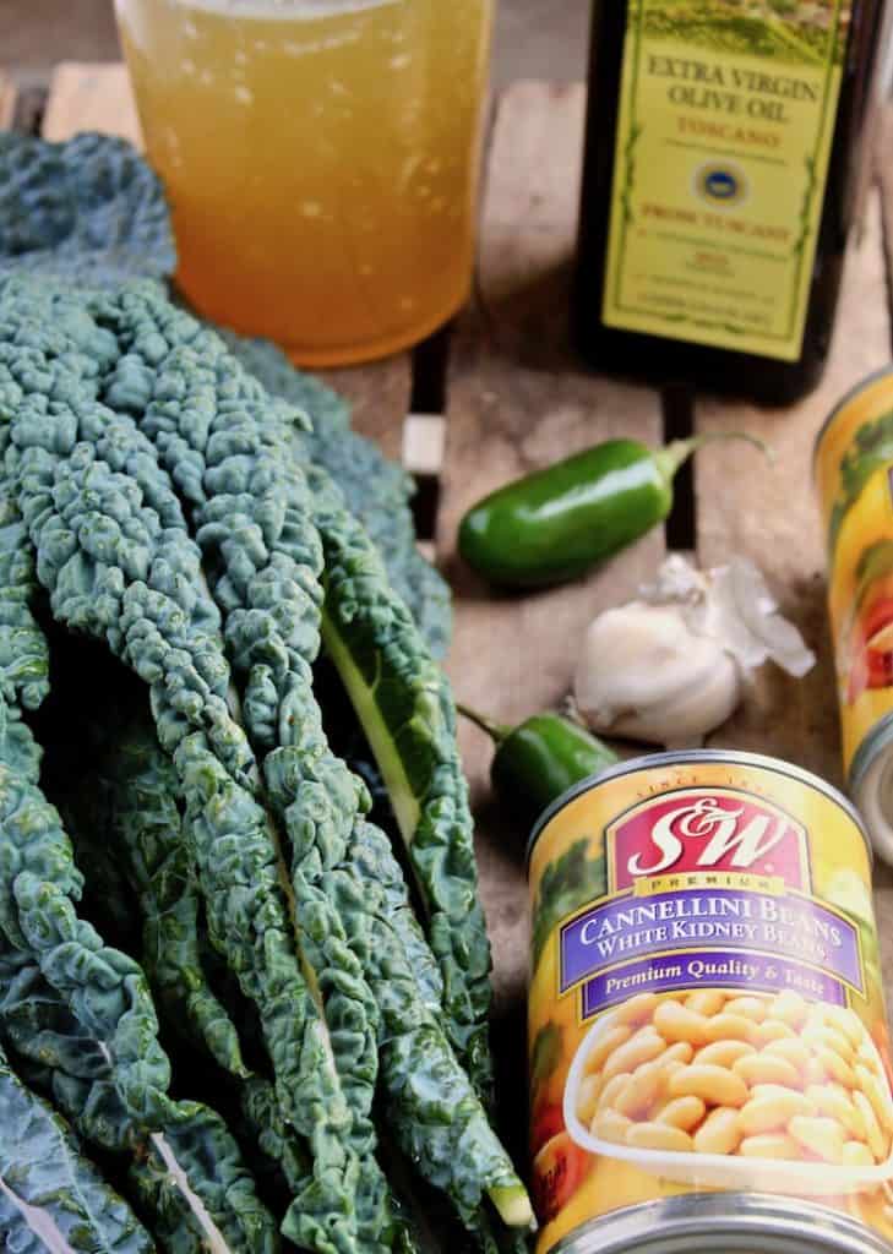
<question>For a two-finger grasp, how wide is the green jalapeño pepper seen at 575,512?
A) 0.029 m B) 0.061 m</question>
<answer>A) 0.029 m</answer>
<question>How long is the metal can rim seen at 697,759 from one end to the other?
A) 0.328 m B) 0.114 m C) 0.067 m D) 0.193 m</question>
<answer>C) 0.067 m</answer>
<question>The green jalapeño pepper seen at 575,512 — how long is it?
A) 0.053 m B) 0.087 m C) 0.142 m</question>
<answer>B) 0.087 m</answer>
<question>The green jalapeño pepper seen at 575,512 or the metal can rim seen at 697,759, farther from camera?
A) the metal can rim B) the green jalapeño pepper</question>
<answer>B) the green jalapeño pepper</answer>
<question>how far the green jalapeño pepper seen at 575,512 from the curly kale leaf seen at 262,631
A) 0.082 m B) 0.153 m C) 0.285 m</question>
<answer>B) 0.153 m</answer>
